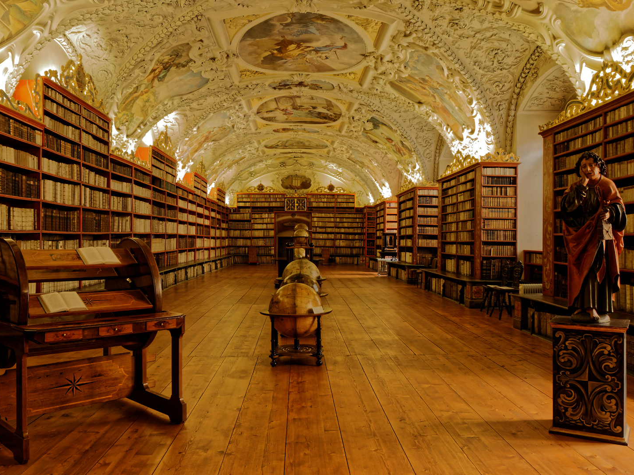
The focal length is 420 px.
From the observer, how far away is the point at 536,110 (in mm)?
10162

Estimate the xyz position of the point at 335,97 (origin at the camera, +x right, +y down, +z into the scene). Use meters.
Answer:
(0.62, -4.84, 14.71)

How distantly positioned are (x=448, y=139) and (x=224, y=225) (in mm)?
16163

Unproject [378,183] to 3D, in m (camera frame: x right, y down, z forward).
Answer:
(3.40, -3.00, 23.70)

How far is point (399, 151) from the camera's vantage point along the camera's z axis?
1744 cm

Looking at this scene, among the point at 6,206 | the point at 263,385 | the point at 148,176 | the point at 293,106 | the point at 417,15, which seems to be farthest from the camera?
the point at 293,106

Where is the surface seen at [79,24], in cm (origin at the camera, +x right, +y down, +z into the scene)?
(-410, -367, 717)

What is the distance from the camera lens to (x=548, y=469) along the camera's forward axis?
2.86m

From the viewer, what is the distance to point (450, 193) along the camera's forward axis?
41.9 ft

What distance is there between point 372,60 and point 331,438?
33.8ft

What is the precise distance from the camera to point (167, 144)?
553 inches

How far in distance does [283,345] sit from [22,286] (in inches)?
149

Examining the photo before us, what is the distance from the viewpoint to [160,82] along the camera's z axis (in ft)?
35.2

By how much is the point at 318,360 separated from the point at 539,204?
780 cm

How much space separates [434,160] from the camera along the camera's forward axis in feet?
52.0

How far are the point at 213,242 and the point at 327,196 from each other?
8.22 m

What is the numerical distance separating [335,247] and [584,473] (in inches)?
940

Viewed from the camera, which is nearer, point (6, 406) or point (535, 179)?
point (6, 406)

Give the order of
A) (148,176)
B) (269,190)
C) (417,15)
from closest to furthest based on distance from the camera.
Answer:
(417,15)
(148,176)
(269,190)

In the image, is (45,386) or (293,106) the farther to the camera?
(293,106)

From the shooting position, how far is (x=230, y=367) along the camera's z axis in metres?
5.05

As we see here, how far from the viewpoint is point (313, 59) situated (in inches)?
467

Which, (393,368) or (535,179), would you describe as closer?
(393,368)
